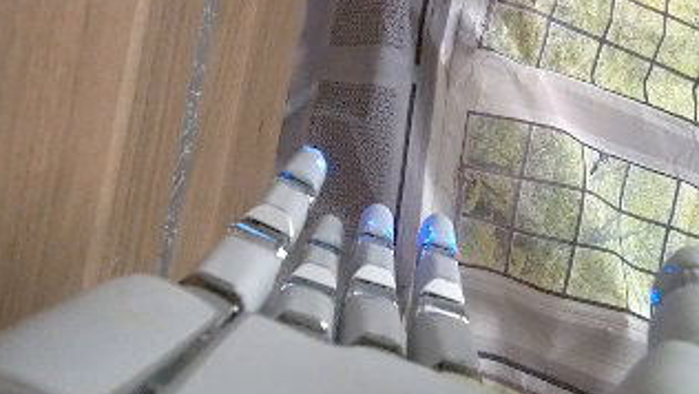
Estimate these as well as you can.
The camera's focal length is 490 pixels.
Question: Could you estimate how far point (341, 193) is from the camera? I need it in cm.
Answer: 57.9

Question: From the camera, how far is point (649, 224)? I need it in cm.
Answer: 52.9

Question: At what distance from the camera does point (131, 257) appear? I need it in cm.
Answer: 30.2

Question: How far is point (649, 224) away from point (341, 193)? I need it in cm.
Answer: 36.2

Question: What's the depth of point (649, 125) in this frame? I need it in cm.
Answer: 53.1

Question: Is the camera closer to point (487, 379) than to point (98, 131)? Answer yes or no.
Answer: No

